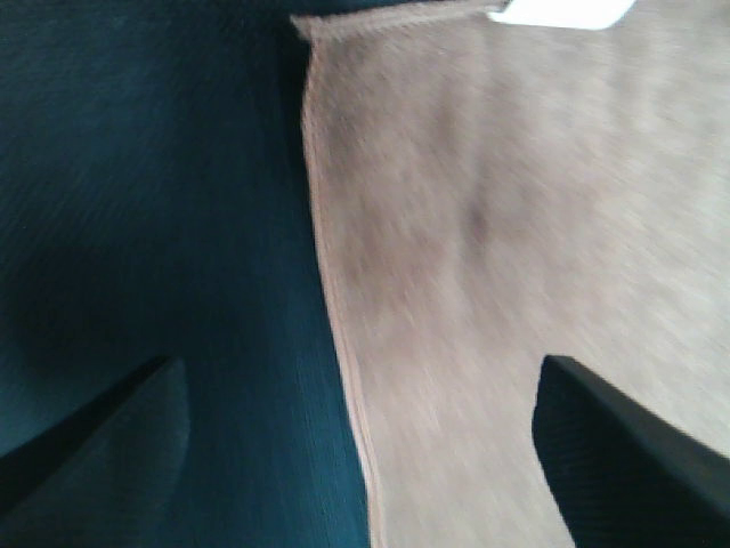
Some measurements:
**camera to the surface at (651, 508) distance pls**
79 millimetres

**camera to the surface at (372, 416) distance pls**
158 millimetres

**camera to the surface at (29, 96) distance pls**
117 millimetres

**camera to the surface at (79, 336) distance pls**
132 millimetres

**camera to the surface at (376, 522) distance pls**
169 millimetres

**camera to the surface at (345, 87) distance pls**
133 millimetres

